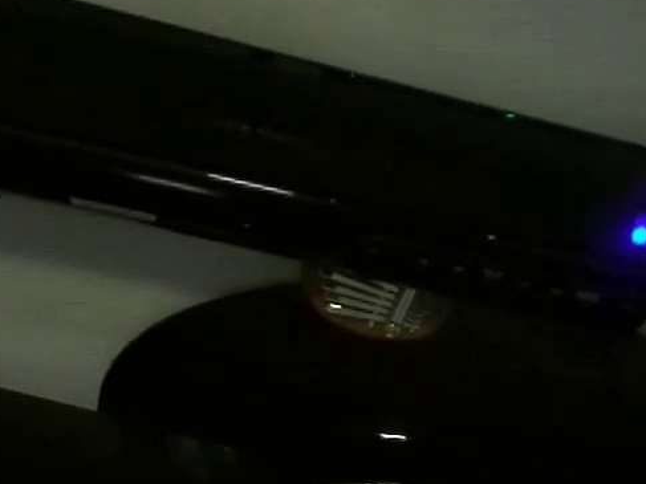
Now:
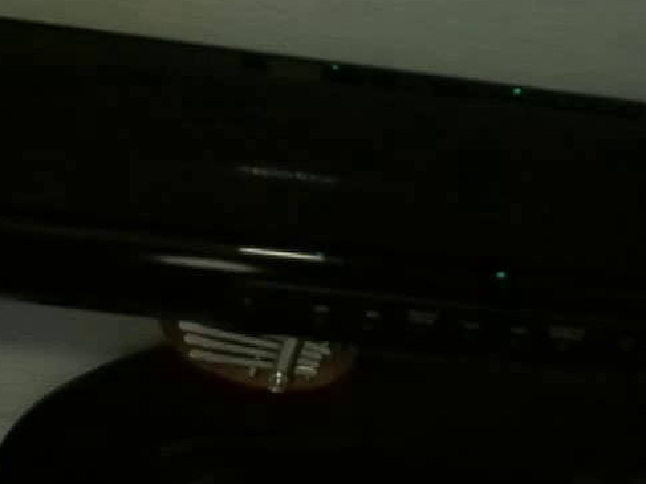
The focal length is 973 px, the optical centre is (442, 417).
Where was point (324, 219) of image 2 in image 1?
[430, 199]
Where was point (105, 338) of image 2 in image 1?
[209, 281]
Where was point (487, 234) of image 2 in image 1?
[539, 222]
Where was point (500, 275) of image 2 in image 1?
[547, 250]
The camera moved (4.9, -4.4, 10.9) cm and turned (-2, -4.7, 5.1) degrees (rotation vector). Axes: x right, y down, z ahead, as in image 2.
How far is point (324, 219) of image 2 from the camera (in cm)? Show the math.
Match in image 1: (430, 199)
Lens distortion: small
Without the rotation = (430, 199) rotated by (2, 4.7, -5.1) degrees = (489, 161)
Disparity in x = 489 - 324 = 165 px
Pixels from centre = 489 - 442 = 47 px
Depth = (focal length * move right - pixels from centre * move ahead) / disparity = (973 * 4.9 - 47 * 10.9) / 165 = (4767.7 - 512.3) / 165 = 4255.4 / 165 = 25.8 cm
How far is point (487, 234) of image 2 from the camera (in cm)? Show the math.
Match in image 1: (539, 222)
Lens distortion: small
Without the rotation = (539, 222) rotated by (2, 4.7, -5.1) degrees = (602, 172)
Disparity in x = 602 - 487 = 115 px
Pixels from centre = 602 - 442 = 160 px
Depth = (focal length * move right - pixels from centre * move ahead) / disparity = (973 * 4.9 - 160 * 10.9) / 115 = (4767.7 - 1744) / 115 = 3023.7 / 115 = 26.3 cm
